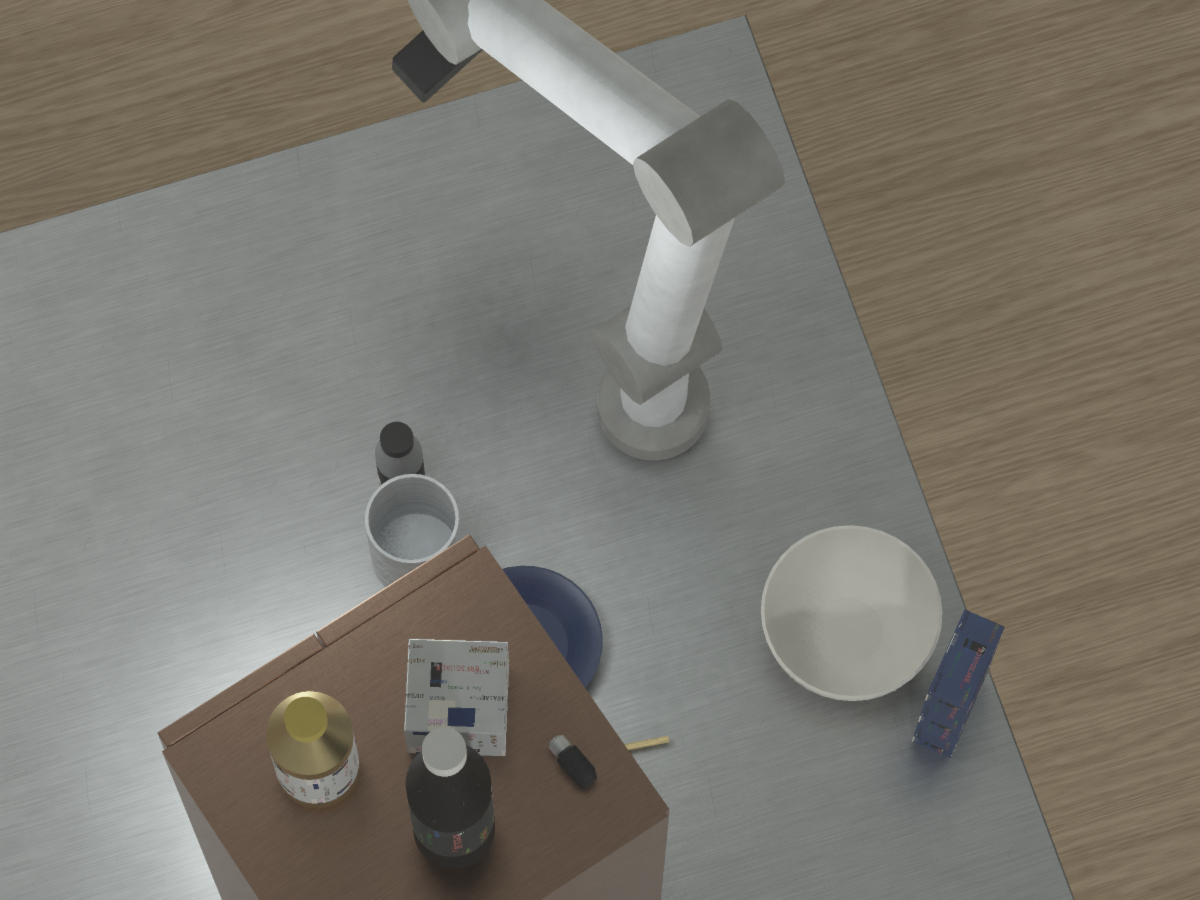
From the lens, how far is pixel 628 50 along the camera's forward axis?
12.010 ft

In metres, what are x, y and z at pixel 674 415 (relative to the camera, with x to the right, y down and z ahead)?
(0.068, -0.032, 3.484)

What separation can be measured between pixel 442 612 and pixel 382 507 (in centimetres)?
60.8

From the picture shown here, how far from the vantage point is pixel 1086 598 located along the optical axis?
4435 millimetres

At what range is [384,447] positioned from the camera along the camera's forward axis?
337.9 cm

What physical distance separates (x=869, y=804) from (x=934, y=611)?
0.183 meters

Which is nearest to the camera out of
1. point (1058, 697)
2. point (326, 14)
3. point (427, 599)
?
point (427, 599)

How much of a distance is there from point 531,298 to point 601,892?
0.843 metres

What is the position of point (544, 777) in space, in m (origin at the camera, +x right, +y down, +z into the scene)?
(-0.041, 0.242, 2.801)

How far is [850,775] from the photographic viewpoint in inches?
134.82

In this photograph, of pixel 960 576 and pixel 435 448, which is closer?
pixel 435 448

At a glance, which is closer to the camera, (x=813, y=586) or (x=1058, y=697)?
(x=813, y=586)

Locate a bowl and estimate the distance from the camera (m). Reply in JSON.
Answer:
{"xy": [851, 613], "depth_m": 3.471}

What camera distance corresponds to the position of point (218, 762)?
110.38 inches

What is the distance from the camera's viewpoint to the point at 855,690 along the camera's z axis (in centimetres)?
342.6

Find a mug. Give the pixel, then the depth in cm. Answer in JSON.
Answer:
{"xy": [409, 524], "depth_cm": 349.6}

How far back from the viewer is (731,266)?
141.22 inches

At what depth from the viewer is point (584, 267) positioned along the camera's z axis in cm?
358.6

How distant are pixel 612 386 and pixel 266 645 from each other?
39.8 centimetres
